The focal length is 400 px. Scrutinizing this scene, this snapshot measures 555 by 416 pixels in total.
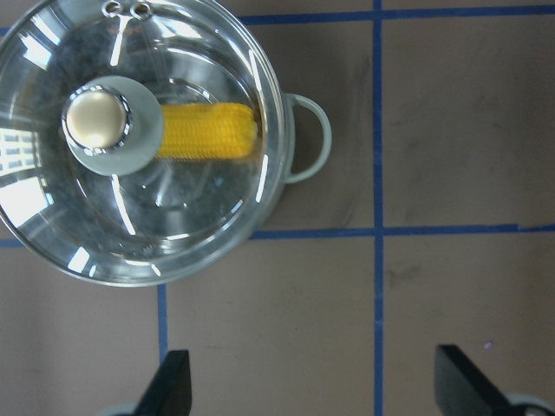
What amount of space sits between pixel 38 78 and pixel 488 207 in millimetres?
455

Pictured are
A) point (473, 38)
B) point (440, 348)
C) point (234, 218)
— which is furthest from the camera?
point (473, 38)

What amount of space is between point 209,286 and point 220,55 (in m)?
0.244

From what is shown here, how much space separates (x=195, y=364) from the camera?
17.91 inches

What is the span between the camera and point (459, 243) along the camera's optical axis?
1.449ft

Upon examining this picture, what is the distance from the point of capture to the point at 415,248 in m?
0.443

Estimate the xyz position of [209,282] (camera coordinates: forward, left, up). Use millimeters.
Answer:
(450, 82, -87)

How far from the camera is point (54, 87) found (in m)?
0.345

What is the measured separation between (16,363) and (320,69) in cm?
48.1

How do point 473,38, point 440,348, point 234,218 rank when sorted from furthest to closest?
point 473,38, point 234,218, point 440,348

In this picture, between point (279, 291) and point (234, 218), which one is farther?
point (279, 291)

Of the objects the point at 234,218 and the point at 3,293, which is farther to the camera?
the point at 3,293

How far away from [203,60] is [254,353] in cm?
31.6

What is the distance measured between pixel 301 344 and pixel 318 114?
26.4 centimetres

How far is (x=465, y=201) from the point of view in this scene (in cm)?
43.9

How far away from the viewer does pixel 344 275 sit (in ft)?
1.464

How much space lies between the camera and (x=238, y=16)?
0.436 m

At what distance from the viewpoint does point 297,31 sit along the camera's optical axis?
0.435 metres

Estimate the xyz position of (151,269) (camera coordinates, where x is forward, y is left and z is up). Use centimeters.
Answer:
(32.1, 10.5, -5.1)

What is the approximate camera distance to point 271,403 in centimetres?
45.5

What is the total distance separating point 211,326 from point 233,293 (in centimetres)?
4.6

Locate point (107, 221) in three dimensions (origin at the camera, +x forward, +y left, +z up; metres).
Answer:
(0.391, 0.170, -0.016)
